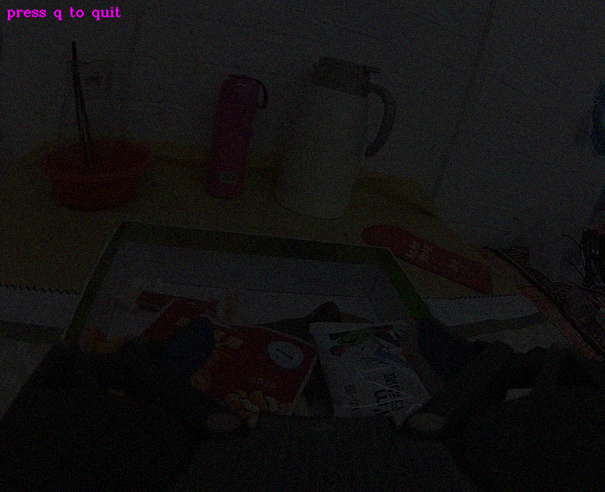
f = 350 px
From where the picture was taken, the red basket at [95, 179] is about 15.1 in away.
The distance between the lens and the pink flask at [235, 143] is 20.6 in.
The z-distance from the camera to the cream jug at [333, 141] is 20.4 in.
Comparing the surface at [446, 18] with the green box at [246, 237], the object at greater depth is the surface at [446, 18].
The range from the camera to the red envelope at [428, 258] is 20.6 in.
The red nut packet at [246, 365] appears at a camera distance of 9.1 in.
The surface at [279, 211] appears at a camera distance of 22.2 in.
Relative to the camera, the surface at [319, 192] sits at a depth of 21.8 in.
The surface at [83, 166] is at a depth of 16.8 in.
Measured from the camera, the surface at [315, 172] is 21.3 in away.
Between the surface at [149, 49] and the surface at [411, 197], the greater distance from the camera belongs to the surface at [411, 197].
